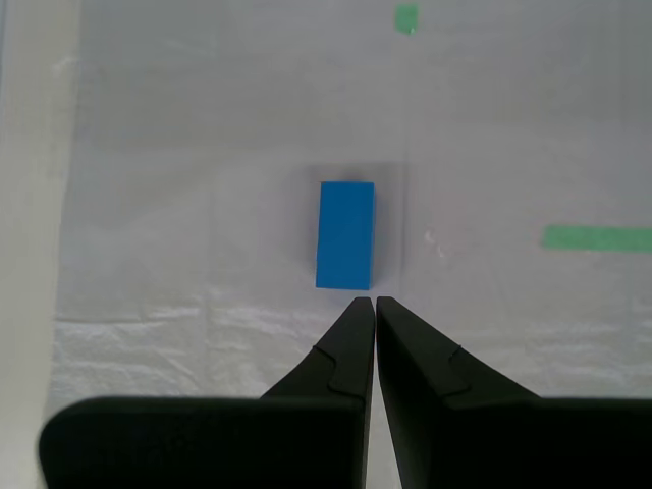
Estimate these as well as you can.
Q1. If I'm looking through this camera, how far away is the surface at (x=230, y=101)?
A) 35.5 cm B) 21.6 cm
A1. A) 35.5 cm

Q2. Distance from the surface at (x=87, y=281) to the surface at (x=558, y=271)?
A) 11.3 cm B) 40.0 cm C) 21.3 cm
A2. B) 40.0 cm

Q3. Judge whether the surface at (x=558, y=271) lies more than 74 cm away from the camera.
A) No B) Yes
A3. A) No

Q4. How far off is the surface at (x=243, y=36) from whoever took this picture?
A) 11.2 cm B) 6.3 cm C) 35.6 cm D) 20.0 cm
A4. C) 35.6 cm

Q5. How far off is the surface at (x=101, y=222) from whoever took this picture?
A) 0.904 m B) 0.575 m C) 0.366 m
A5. C) 0.366 m

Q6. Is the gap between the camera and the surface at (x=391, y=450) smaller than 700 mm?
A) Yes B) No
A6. A) Yes

